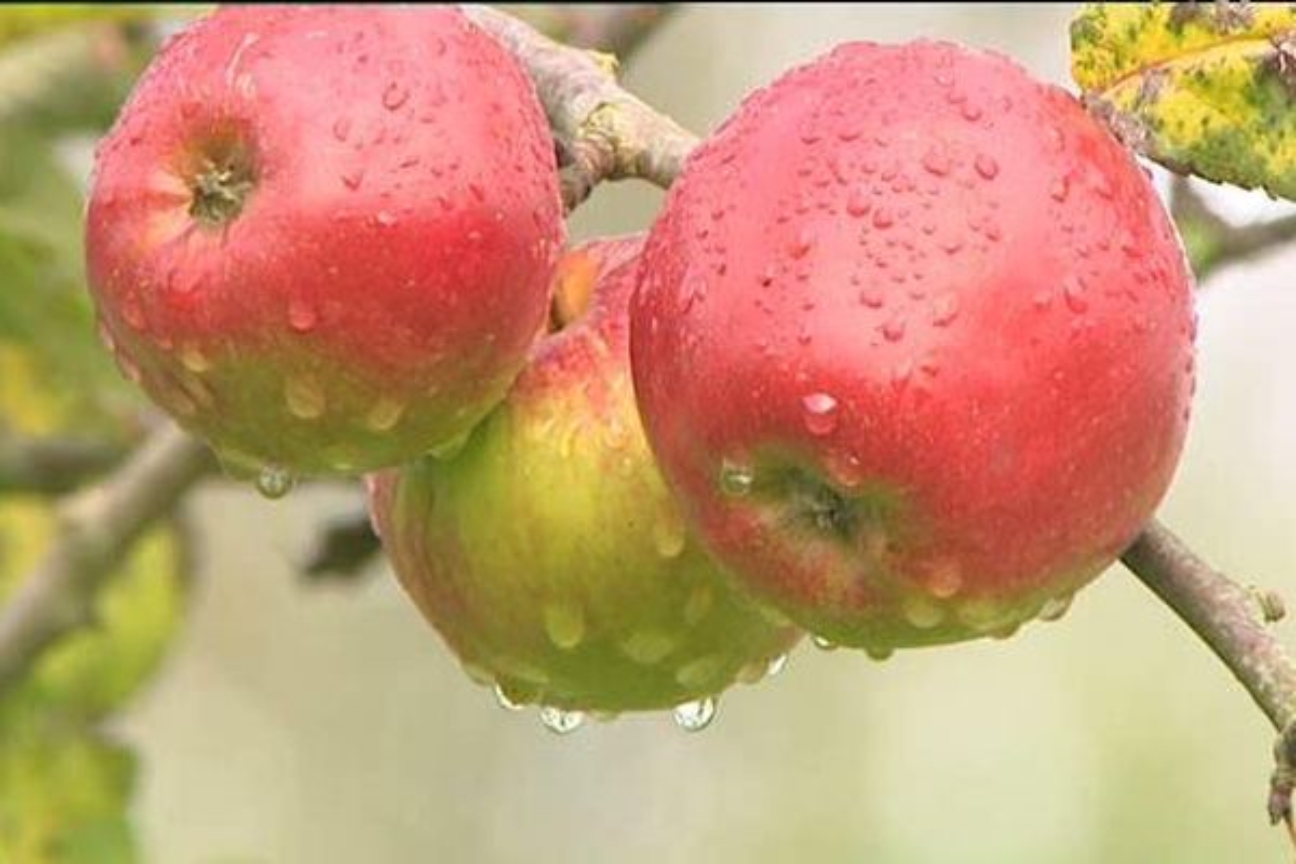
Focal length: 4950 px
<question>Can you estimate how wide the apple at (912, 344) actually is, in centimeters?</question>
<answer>It's about 7.5cm across.</answer>
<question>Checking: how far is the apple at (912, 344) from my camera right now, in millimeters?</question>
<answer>It's about 613mm away.</answer>
